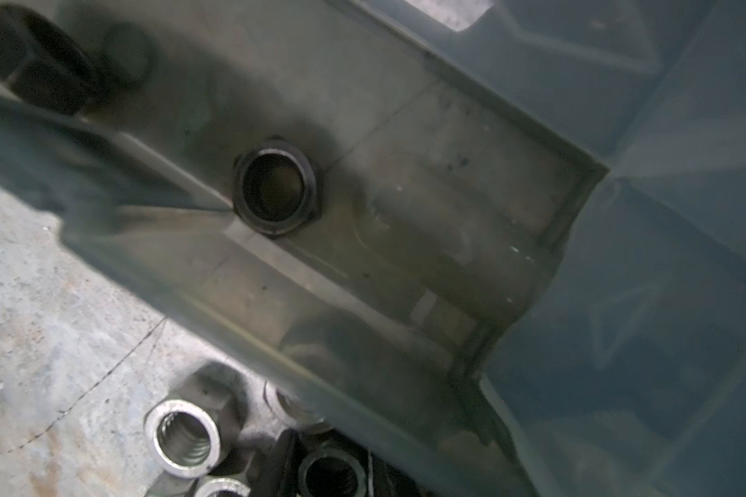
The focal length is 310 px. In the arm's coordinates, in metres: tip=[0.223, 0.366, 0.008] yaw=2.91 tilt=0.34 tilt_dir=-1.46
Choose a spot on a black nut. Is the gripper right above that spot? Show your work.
Black nut: pixel (31, 54)
Where the gripper would land: (328, 440)
Gap right in the image: about -0.061 m
Gap up in the image: about 0.097 m
Image right, in the arm's axes = (cos(yaw), sin(yaw)) = (cos(2.91), sin(2.91)) = (-0.973, 0.230)
Image up, in the arm's axes = (-sin(yaw), cos(yaw)) = (-0.230, -0.973)
Move = gap right * image right + gap up * image up = -0.061 * (-0.973, 0.230) + 0.097 * (-0.230, -0.973) = (0.037, -0.108) m
Goal = tip + move = (0.223, 0.366) + (0.037, -0.108) = (0.260, 0.258) m
Length of the move = sqrt(0.037^2 + (-0.108)^2) = 0.114 m
Lined up (within 0.02 m)? 0.114 >= 0.02, so no
